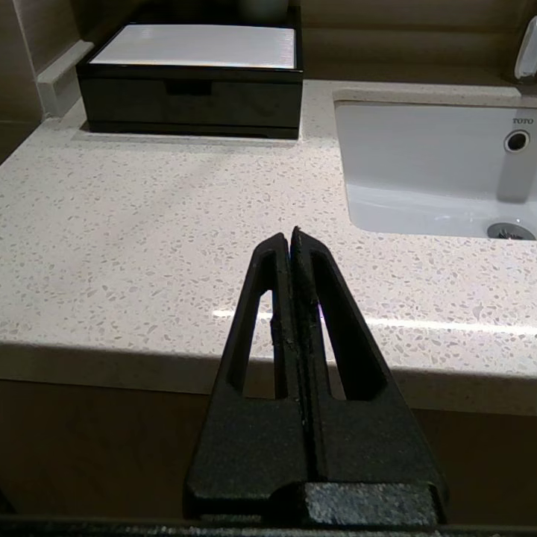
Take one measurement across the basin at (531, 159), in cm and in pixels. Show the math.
Physical span: about 15.0 cm
Edge pixels: (528, 229), (534, 109)
Span in pixels = sqrt((534 - 528)^2 + (229 - 109)^2) = 120 px
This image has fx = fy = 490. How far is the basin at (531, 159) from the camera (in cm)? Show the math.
Distance = focal length * physical span / span in pixels = 490 * 15.0 / 120 = 61.2 cm
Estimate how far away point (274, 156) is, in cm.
46.1
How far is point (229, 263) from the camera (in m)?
0.342
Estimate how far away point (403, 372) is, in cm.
27.5
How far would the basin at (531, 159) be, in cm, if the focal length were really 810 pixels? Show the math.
Distance = focal length * physical span / span in pixels = 810 * 15.0 / 120 = 101.2 cm
